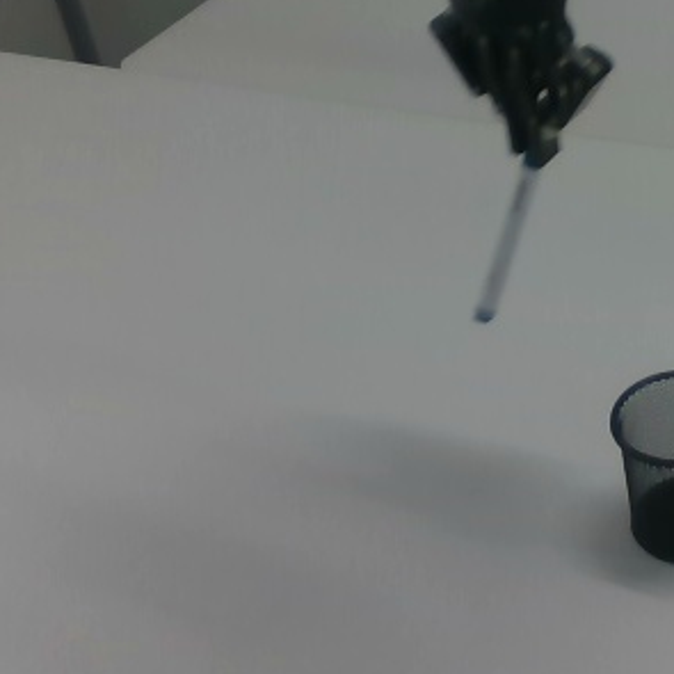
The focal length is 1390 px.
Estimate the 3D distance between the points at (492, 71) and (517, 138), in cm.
6.3
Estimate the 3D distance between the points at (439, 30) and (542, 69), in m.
0.083
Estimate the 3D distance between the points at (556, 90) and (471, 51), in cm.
6.3
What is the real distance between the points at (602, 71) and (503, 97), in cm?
8.1
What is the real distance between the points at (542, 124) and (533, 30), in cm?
8.2
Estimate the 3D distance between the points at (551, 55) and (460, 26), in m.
0.082
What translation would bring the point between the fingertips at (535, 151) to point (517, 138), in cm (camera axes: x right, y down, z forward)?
-1.2, -0.9, -1.0
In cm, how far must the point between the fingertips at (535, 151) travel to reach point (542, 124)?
4.1
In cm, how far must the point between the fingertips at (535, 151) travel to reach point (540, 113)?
5.4
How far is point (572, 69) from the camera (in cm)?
85.1
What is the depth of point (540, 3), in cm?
81.9
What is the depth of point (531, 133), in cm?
91.0
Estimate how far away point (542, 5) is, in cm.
82.2
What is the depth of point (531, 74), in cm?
86.7
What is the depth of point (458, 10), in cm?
83.2
